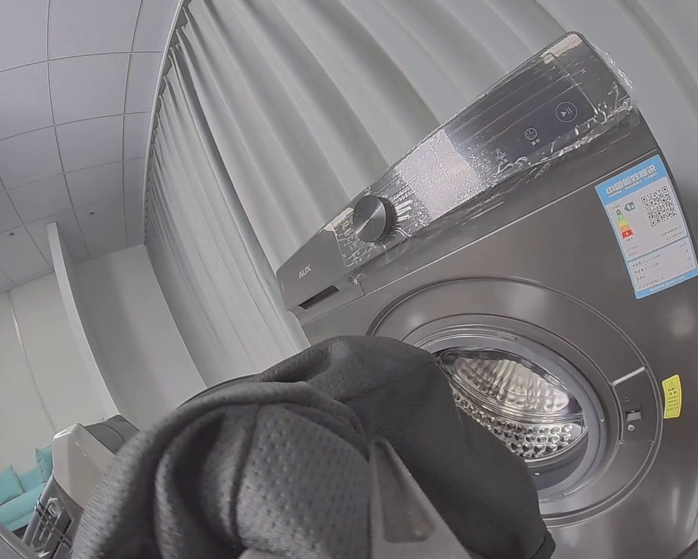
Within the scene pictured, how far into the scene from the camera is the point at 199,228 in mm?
1851

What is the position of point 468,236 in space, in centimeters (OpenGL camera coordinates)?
(12.6, 4.5, -28.0)

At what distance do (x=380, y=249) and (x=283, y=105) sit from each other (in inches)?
39.06

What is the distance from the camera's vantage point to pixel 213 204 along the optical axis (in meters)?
1.566

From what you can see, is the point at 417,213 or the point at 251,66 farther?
the point at 251,66

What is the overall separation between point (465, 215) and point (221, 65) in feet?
5.186

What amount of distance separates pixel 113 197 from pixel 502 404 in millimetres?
3936

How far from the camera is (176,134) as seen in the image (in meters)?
1.764

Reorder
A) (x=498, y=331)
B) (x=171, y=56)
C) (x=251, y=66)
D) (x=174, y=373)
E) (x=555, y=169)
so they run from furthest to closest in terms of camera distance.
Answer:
(x=174, y=373) → (x=171, y=56) → (x=251, y=66) → (x=498, y=331) → (x=555, y=169)

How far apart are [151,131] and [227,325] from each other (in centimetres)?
200.8

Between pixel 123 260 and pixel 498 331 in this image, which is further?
pixel 123 260

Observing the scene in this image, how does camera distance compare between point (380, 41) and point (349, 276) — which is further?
point (380, 41)

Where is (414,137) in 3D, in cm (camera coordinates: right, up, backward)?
(18.3, 40.2, -73.0)

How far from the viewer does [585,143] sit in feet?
0.575

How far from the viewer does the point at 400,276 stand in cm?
35.7

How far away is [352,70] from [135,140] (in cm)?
258.6

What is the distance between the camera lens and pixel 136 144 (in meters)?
2.175

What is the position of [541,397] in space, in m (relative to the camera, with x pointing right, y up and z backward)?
(0.440, -0.268, -0.529)

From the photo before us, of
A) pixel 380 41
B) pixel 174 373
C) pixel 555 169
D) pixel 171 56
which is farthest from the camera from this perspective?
pixel 174 373

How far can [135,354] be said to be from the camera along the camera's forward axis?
313.1cm

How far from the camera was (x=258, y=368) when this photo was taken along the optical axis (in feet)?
6.192

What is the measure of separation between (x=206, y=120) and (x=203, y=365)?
2.814 m

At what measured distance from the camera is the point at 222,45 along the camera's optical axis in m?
1.108
